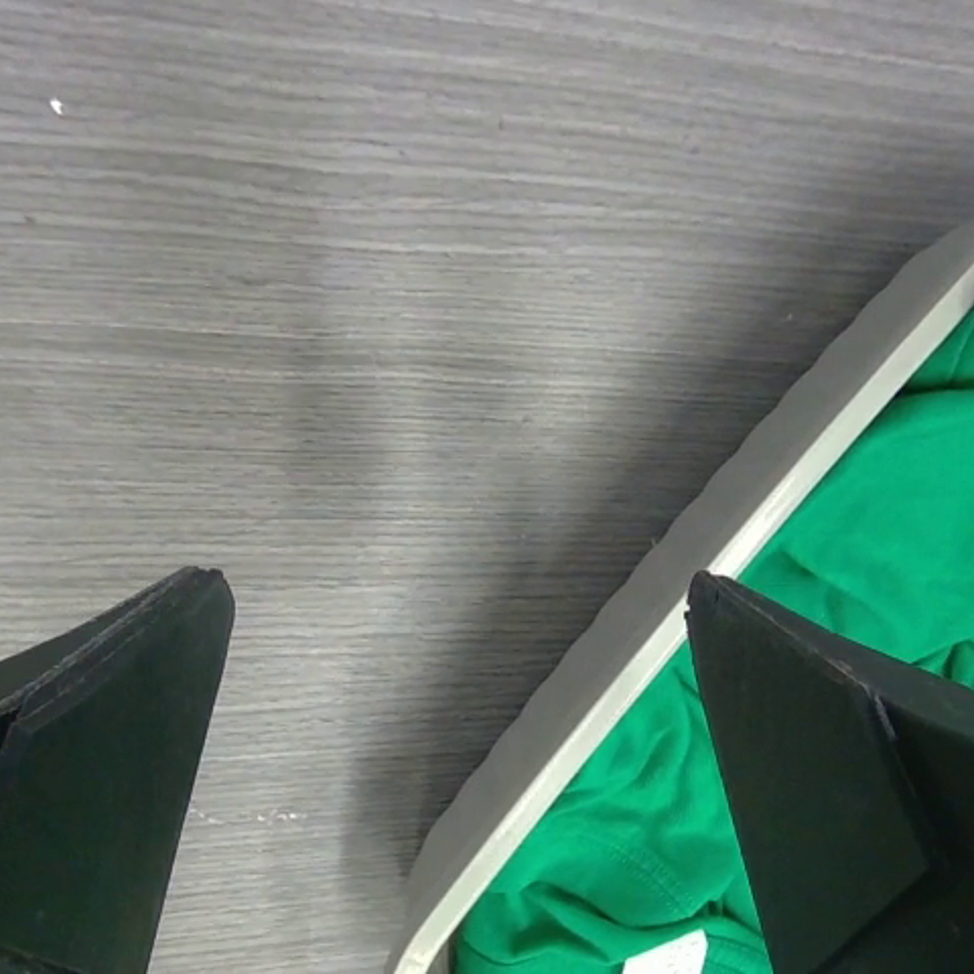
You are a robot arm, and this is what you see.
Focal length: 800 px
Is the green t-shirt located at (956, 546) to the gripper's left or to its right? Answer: Right.
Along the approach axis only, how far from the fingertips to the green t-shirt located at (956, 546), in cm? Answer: It's 6.3 cm.
